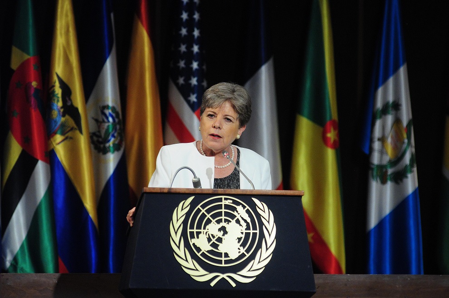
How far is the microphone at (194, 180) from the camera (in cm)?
1255.0
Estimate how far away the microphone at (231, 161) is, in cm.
1255.0
